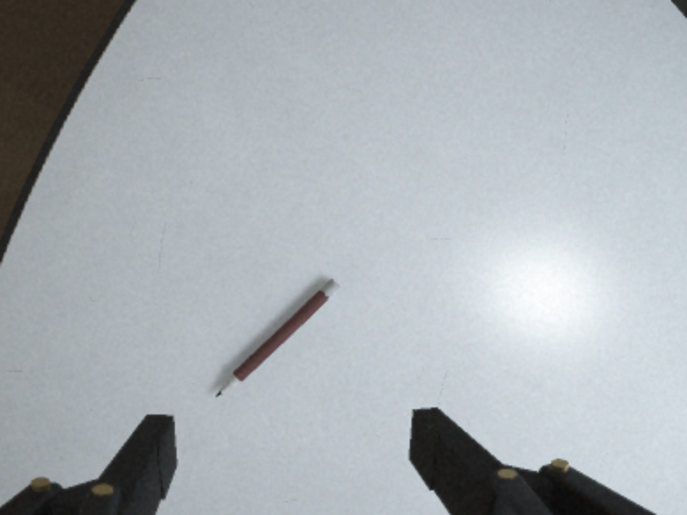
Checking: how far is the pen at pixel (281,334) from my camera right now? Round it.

32 cm.

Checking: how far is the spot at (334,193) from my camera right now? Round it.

33 cm.

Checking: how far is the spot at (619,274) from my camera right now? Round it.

40 cm.

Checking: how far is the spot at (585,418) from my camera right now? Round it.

41 cm.

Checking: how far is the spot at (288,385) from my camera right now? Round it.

34 cm.

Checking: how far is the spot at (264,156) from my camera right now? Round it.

32 cm.

